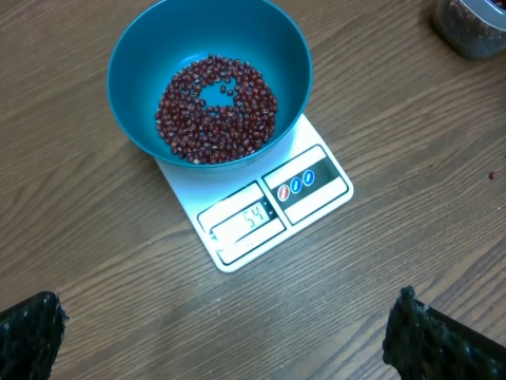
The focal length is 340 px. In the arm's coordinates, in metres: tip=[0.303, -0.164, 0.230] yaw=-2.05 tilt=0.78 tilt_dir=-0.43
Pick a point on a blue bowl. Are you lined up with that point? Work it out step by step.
Blue bowl: at (185, 30)
Spot straight below the gripper: (240, 307)
Offset right in the picture ≈ -0.050 m
Offset up in the picture ≈ 0.248 m
Picture right, in the arm's axes = (cos(yaw), sin(yaw)) = (cos(-2.05), sin(-2.05)) = (-0.461, -0.887)
Picture up, in the arm's axes = (-sin(yaw), cos(yaw)) = (0.887, -0.461)
Move = offset right × picture right + offset up × picture up = -0.050 × (-0.461, -0.887) + 0.248 × (0.887, -0.461) = (0.243, -0.070) m
Target = tip + move = (0.303, -0.164) + (0.243, -0.070) = (0.546, -0.234) m
Distance to move = √(0.243² + (-0.070)²) = 0.253 m
Lined up (within 0.02 m)? 0.253 ≥ 0.02, so no
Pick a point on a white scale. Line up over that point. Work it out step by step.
White scale: at (251, 205)
Spot straight below the gripper: (240, 307)
Offset right in the picture ≈ 0.011 m
Offset up in the picture ≈ 0.091 m
Picture right, in the arm's axes = (cos(yaw), sin(yaw)) = (cos(-2.05), sin(-2.05)) = (-0.461, -0.887)
Picture up, in the arm's axes = (-sin(yaw), cos(yaw)) = (0.887, -0.461)
Move = offset right × picture right + offset up × picture up = 0.011 × (-0.461, -0.887) + 0.091 × (0.887, -0.461) = (0.076, -0.052) m
Target = tip + move = (0.303, -0.164) + (0.076, -0.052) = (0.379, -0.216) m
Distance to move = √(0.076² + (-0.052)²) = 0.092 m
Lined up already (within 0.02 m)? 0.092 ≥ 0.02, so no
